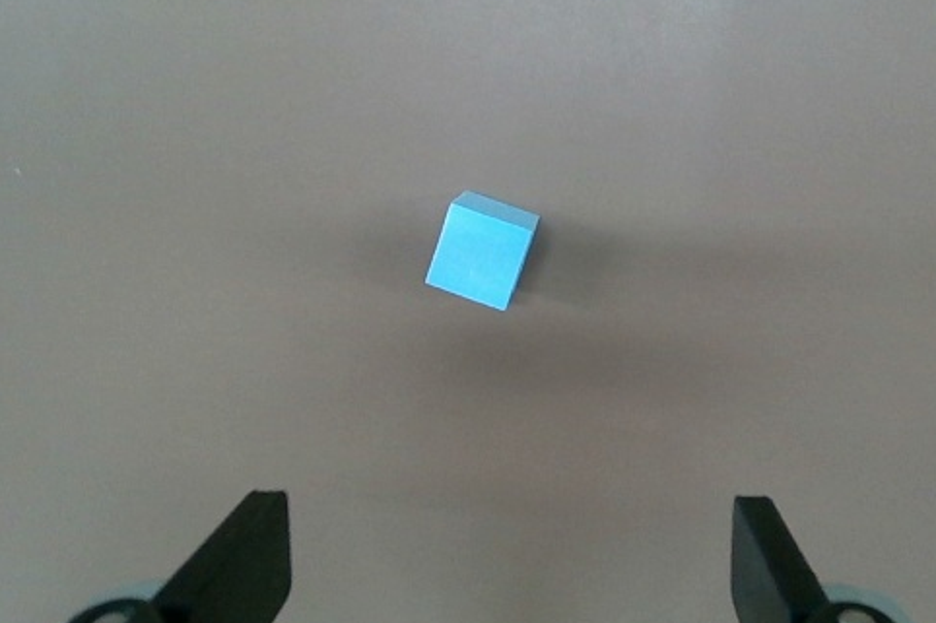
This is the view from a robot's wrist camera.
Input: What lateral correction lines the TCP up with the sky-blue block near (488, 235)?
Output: Left: 4.0 cm.
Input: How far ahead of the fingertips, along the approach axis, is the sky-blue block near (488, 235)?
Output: About 35.2 cm.
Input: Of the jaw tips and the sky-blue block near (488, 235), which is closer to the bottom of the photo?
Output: The jaw tips.
